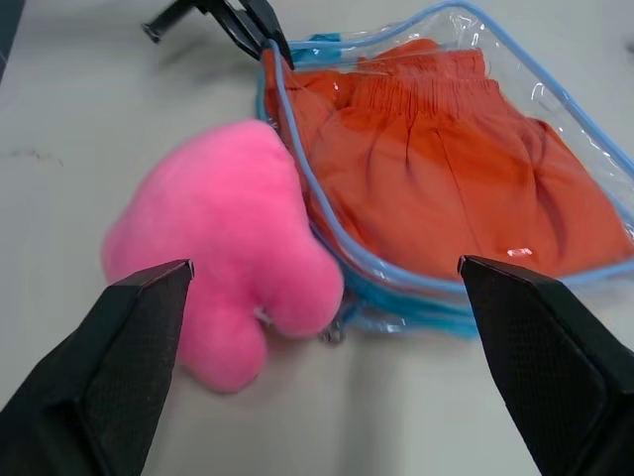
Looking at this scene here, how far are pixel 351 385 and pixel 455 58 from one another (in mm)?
223

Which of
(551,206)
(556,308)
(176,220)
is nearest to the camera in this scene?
(556,308)

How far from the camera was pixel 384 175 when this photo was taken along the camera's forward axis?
0.641 feet

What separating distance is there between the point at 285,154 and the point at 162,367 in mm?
106

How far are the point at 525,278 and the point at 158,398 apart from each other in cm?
7.7

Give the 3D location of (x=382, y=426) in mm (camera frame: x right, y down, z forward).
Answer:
(31, 84, 171)

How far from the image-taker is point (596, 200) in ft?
0.655

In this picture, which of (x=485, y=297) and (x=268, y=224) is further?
(x=268, y=224)

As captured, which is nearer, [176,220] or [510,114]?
[176,220]

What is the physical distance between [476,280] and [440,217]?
0.089 meters

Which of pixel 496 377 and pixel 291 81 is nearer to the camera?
pixel 496 377

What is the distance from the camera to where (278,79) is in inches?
9.46

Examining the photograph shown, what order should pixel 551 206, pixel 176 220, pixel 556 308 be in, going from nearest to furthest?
pixel 556 308 < pixel 176 220 < pixel 551 206

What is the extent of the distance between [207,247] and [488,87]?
0.699 feet

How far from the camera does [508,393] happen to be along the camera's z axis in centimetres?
7.9

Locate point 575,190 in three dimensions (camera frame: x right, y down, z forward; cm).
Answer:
(13.7, -2.4, 20.1)

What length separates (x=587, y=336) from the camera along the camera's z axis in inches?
2.45

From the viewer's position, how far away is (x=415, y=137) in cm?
21.9

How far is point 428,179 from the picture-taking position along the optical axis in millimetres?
197

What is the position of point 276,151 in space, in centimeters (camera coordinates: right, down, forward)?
(-1.4, -3.5, 16.1)

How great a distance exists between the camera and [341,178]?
0.193 metres

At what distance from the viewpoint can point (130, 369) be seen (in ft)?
0.217

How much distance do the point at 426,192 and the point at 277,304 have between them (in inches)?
3.65
